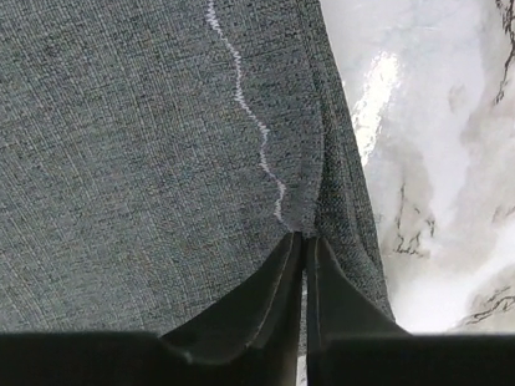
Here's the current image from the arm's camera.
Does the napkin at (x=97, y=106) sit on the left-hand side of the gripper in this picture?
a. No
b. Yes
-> b.
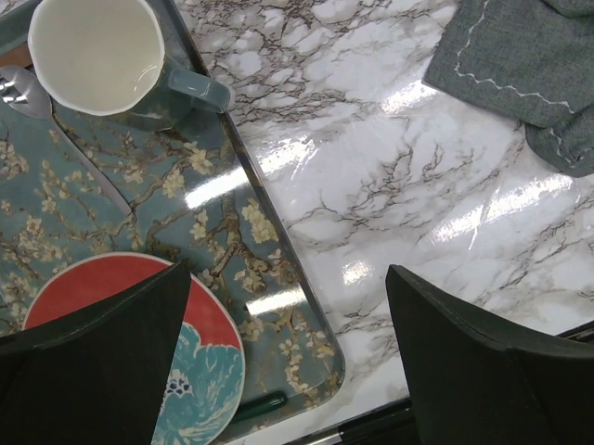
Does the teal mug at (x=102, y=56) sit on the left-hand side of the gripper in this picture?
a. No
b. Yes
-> b.
